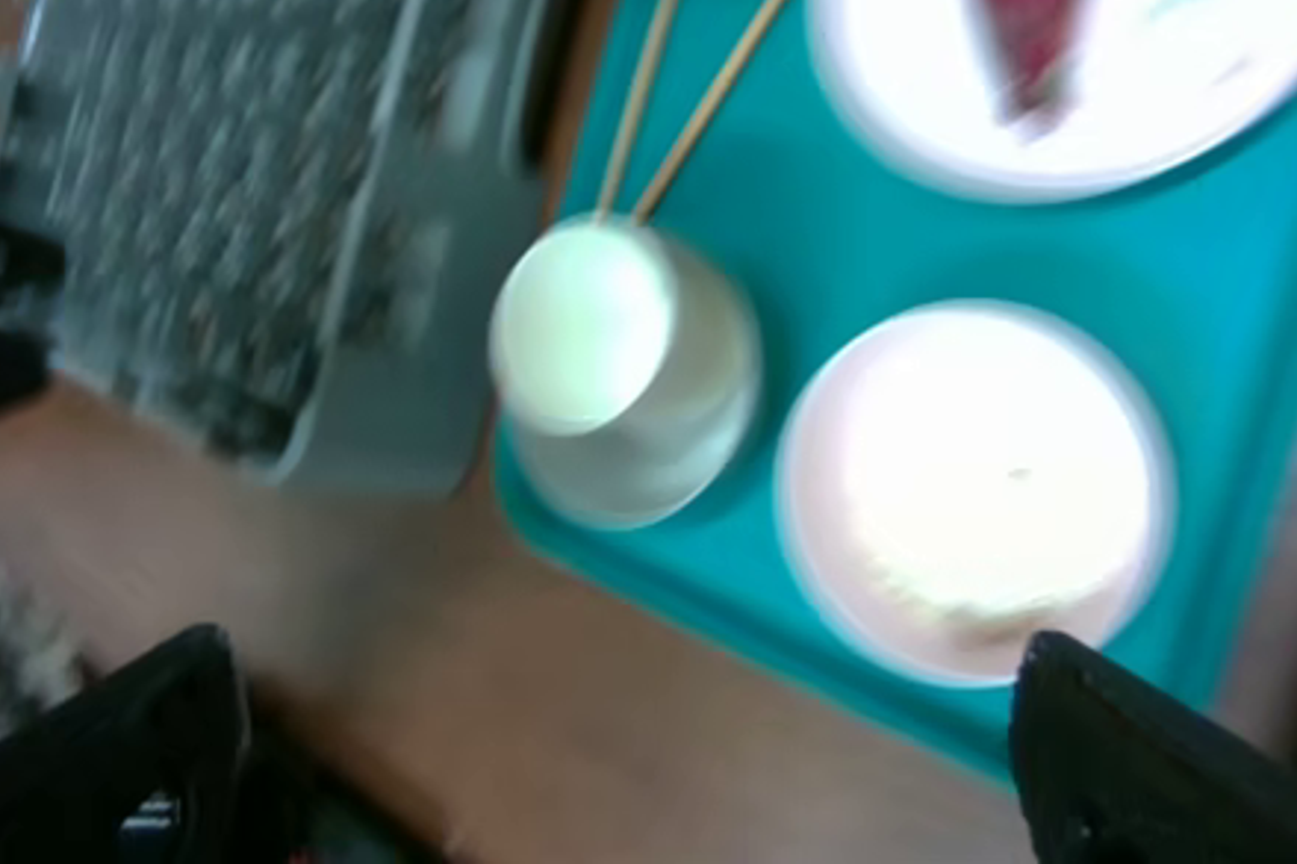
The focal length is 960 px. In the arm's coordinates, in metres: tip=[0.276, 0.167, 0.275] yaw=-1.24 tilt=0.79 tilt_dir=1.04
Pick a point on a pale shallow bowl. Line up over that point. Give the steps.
Pale shallow bowl: at (941, 656)
Where the gripper would land: (1061, 533)
Gap right in the image ≈ -0.036 m
Gap up in the image ≈ -0.040 m
Image right, in the arm's axes = (cos(yaw), sin(yaw)) = (cos(-1.24), sin(-1.24)) = (0.325, -0.946)
Image up, in the arm's axes = (-sin(yaw), cos(yaw)) = (0.946, 0.325)
Move = gap right · image right + gap up · image up = -0.036 · (0.325, -0.946) + (-0.040) · (0.946, 0.325) = (-0.050, 0.021) m
Target = tip + move = (0.276, 0.167) + (-0.050, 0.021) = (0.226, 0.188) m
Length of the move = √((-0.050)² + 0.021²) = 0.054 m
Lined up before the move (within 0.02 m)? 0.054 ≥ 0.02, so no
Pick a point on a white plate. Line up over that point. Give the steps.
White plate: at (1192, 69)
Where the gripper would land: (1061, 533)
Gap right in the image ≈ 0.047 m
Gap up in the image ≈ 0.155 m
Image right, in the arm's axes = (cos(yaw), sin(yaw)) = (cos(-1.24), sin(-1.24)) = (0.325, -0.946)
Image up, in the arm's axes = (-sin(yaw), cos(yaw)) = (0.946, 0.325)
Move = gap right · image right + gap up · image up = 0.047 · (0.325, -0.946) + 0.155 · (0.946, 0.325) = (0.162, 0.006) m
Target = tip + move = (0.276, 0.167) + (0.162, 0.006) = (0.438, 0.173) m
Length of the move = √(0.162² + 0.006²) = 0.162 m
Lined up before the move (within 0.02 m)? 0.162 ≥ 0.02, so no
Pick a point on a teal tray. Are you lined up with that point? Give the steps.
Teal tray: at (1192, 263)
Where the gripper would land: (1061, 533)
Gap right in the image ≈ 0.043 m
Gap up in the image ≈ 0.090 m
Image right, in the arm's axes = (cos(yaw), sin(yaw)) = (cos(-1.24), sin(-1.24)) = (0.325, -0.946)
Image up, in the arm's axes = (-sin(yaw), cos(yaw)) = (0.946, 0.325)
Move = gap right · image right + gap up · image up = 0.043 · (0.325, -0.946) + 0.090 · (0.946, 0.325) = (0.099, -0.011) m
Target = tip + move = (0.276, 0.167) + (0.099, -0.011) = (0.375, 0.156) m
Length of the move = √(0.099² + (-0.011)²) = 0.100 m
Lined up (within 0.02 m)? 0.100 ≥ 0.02, so no
